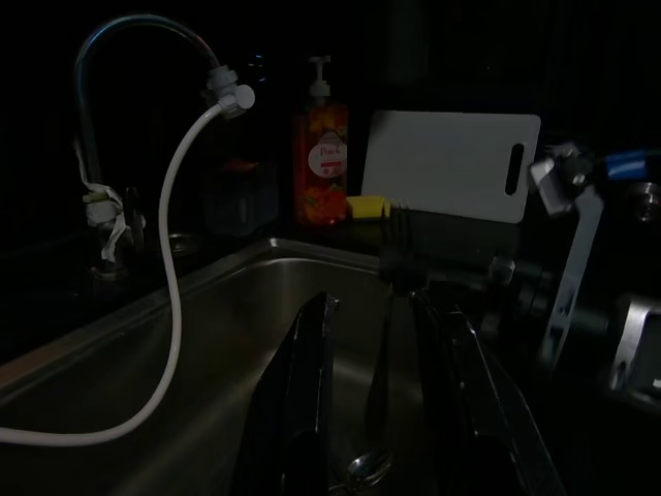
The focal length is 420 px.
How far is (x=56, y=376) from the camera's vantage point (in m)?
0.394

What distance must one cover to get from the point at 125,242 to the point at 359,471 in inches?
14.83

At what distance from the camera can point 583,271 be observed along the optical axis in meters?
0.205

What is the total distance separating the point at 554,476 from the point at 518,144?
760mm

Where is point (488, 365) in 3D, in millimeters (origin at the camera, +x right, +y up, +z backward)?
(28, -21, -76)

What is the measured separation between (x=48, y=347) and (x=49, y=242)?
0.441 feet

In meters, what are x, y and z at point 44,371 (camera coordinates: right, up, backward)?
(-0.272, -0.116, -0.389)

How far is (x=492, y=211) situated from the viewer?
2.494 feet

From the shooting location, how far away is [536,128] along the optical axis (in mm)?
707

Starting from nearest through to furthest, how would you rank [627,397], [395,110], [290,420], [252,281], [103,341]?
1. [290,420]
2. [627,397]
3. [103,341]
4. [252,281]
5. [395,110]

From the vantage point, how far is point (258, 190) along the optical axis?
68.0 centimetres

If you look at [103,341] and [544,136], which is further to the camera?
[544,136]

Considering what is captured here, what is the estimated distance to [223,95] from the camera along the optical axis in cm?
48.0

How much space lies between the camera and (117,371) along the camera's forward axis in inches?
17.80

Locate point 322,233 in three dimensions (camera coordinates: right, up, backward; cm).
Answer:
(-2.0, 2.5, -68.8)

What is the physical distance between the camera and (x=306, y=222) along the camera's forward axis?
0.704 metres

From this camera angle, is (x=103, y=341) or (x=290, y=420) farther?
(x=103, y=341)

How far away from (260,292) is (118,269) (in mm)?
213

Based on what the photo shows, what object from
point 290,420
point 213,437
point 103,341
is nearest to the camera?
point 290,420

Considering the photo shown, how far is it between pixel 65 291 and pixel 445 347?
0.502 m

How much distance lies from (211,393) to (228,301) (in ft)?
0.419

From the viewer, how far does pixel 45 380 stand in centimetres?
38.7

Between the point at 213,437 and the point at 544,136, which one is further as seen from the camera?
the point at 544,136
